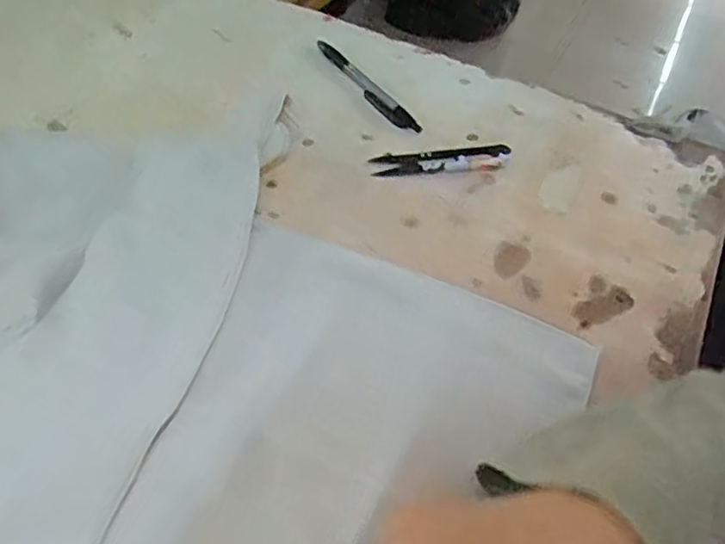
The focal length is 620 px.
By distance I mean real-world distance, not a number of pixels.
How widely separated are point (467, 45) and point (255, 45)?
70.29 inches

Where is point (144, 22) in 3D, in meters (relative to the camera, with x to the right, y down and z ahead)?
(-0.193, -0.221, 0.546)

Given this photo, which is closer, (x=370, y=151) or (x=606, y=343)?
(x=606, y=343)

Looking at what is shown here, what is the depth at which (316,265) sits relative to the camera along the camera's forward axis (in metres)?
0.38

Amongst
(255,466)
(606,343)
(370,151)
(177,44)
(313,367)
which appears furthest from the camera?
(177,44)

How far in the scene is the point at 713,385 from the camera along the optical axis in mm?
290

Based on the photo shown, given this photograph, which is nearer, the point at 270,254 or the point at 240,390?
the point at 240,390

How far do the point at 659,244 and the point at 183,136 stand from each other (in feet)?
1.12

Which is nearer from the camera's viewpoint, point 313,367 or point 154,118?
point 313,367

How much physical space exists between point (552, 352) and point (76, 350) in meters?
0.25

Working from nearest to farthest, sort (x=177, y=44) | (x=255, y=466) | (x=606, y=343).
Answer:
(x=255, y=466), (x=606, y=343), (x=177, y=44)

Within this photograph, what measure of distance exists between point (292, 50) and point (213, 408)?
0.35m

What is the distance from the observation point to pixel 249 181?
0.40 meters

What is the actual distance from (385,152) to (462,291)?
0.444 feet

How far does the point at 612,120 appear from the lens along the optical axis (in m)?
0.50

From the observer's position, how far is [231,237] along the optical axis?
0.37 m

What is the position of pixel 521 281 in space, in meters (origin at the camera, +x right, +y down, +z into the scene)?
(0.101, 0.006, 0.391)

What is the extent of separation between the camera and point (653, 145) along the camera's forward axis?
485mm

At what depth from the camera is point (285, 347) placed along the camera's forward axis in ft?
1.10

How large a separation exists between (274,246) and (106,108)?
196 millimetres

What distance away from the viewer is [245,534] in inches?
10.87

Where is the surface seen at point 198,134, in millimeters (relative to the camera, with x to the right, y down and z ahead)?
(-119, -100, 447)

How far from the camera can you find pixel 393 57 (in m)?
0.53
